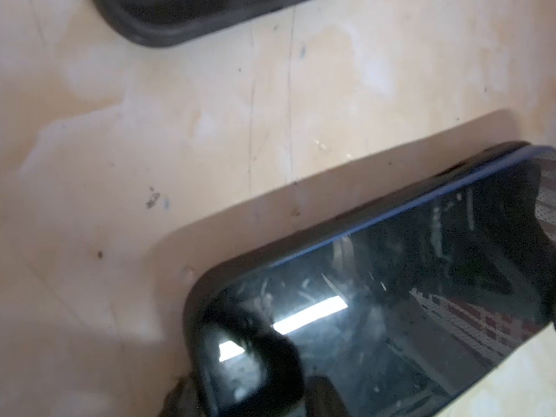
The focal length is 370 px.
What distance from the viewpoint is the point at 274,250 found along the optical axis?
10.1 centimetres

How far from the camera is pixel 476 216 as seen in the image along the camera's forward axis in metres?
0.131

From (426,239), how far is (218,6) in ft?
0.293

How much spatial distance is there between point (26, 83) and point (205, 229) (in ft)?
0.166

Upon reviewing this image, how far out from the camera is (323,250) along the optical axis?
10.3cm

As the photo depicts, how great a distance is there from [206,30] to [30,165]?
4.9 cm

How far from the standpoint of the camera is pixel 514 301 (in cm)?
14.7

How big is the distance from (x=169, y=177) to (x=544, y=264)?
148 millimetres

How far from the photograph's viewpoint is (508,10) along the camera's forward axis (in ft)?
0.488

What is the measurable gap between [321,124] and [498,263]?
3.28 inches

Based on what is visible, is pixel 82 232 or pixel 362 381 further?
pixel 362 381

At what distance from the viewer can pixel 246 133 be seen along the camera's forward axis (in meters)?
0.099

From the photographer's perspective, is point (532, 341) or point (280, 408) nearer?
point (280, 408)

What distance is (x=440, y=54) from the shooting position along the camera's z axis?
13.3 centimetres

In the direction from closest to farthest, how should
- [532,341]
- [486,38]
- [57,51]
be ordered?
[57,51] < [486,38] < [532,341]

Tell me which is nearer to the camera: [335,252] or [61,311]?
[61,311]

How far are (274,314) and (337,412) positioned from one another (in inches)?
1.01

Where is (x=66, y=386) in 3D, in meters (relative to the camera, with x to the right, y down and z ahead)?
(-0.049, 0.038, 0.084)

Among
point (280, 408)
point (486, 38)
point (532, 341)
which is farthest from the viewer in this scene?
point (532, 341)

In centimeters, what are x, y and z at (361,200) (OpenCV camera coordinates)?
(2.7, -0.3, 12.2)

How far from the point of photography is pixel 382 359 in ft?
0.386

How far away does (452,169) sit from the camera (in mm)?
139

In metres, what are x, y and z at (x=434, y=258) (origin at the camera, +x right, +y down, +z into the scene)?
(0.050, 0.015, 0.124)
